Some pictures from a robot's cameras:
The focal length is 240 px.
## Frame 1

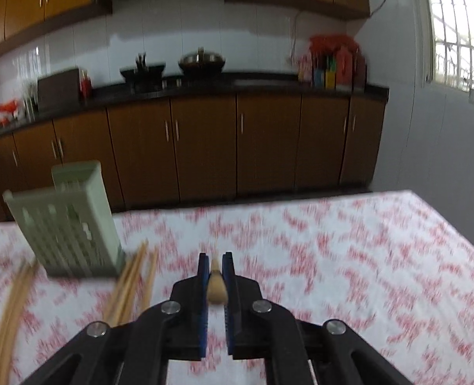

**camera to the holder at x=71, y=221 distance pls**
22.3 cm

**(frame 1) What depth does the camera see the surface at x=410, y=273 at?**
28.5 cm

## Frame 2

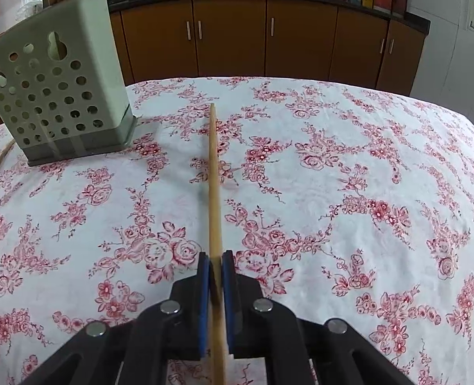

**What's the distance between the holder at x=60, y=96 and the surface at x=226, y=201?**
16.0 cm

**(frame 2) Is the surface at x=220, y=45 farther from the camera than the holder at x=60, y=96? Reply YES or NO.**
YES

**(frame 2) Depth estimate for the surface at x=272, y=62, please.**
122.1 cm

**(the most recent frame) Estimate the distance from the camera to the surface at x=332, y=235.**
14.3 cm

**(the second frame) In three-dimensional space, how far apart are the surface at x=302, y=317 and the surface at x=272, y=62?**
138.5 cm

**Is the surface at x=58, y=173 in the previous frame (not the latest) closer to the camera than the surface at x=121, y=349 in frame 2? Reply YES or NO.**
NO

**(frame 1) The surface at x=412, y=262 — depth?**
30.3 cm

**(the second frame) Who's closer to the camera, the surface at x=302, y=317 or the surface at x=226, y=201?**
the surface at x=302, y=317

